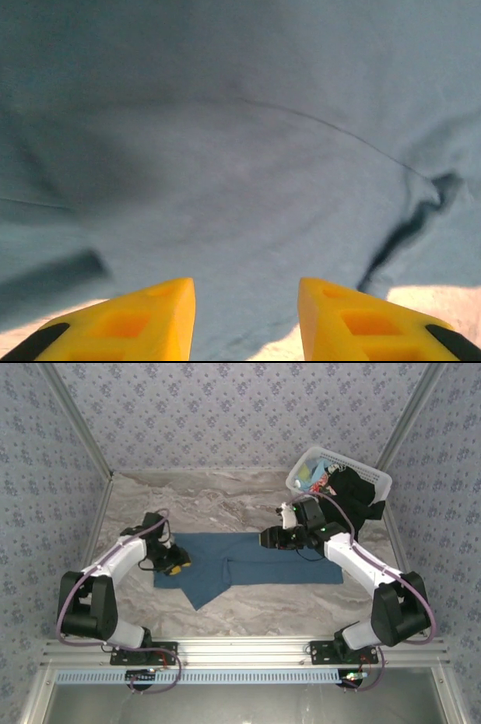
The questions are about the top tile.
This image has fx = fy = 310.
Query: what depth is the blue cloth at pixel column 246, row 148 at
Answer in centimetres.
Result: about 14 centimetres
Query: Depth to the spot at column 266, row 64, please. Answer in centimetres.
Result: about 12 centimetres
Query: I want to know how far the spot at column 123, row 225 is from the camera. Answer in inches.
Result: about 5 inches
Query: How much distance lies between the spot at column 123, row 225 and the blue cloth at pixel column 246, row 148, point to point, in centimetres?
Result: about 6 centimetres
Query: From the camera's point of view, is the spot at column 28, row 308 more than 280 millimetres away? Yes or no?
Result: no
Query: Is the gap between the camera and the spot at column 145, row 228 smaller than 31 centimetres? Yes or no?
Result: yes
